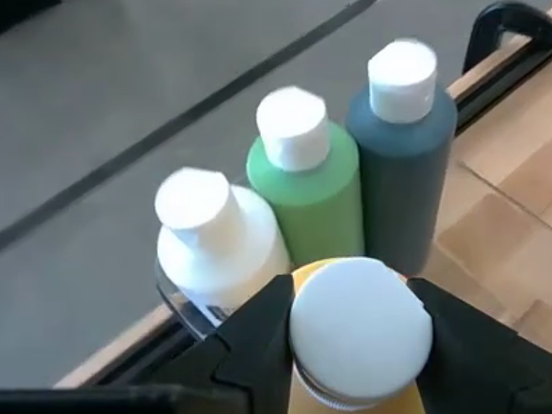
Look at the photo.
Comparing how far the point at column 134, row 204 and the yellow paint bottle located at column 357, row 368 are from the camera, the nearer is the yellow paint bottle located at column 357, row 368.
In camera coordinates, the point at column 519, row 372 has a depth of 5.9cm.
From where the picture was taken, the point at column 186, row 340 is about 29.5cm away.
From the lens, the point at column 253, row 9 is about 197.5cm away.
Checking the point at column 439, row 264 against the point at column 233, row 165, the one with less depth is the point at column 439, row 264.
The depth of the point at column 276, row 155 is 17.5cm.
